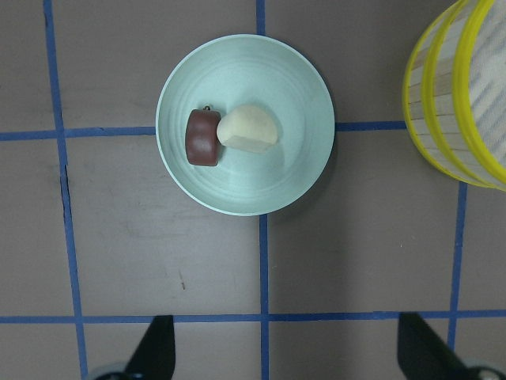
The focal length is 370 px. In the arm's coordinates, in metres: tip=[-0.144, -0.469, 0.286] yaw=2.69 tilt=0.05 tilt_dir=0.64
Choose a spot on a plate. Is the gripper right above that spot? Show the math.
Plate: at (236, 70)
Spot straight below the gripper: (270, 207)
Offset right in the image ≈ -0.039 m
Offset up in the image ≈ 0.156 m
Image right, in the arm's axes = (cos(yaw), sin(yaw)) = (cos(2.69), sin(2.69)) = (-0.900, 0.436)
Image up, in the arm's axes = (-sin(yaw), cos(yaw)) = (-0.436, -0.900)
Move = offset right · image right + offset up · image up = -0.039 · (-0.900, 0.436) + 0.156 · (-0.436, -0.900) = (-0.033, -0.157) m
Goal = tip + move = (-0.144, -0.469) + (-0.033, -0.157) = (-0.177, -0.626) m
Length of the move = √((-0.033)² + (-0.157)²) = 0.160 m
Lined up (within 0.02 m)? 0.160 ≥ 0.02, so no
